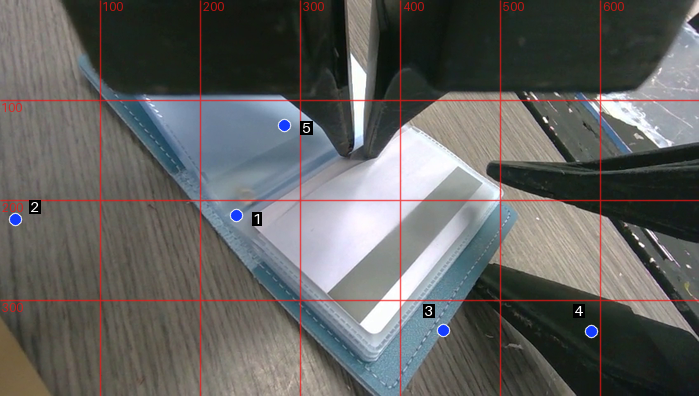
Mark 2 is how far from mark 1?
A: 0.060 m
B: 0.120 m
A: 0.060 m
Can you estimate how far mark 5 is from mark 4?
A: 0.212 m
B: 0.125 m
B: 0.125 m
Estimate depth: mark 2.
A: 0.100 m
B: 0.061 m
A: 0.100 m
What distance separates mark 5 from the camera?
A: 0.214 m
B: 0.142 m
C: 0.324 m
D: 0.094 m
B: 0.142 m
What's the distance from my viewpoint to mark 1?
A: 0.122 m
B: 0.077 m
A: 0.122 m
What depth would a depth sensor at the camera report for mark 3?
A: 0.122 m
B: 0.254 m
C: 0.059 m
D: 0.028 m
A: 0.122 m
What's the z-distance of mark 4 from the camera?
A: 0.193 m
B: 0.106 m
B: 0.106 m
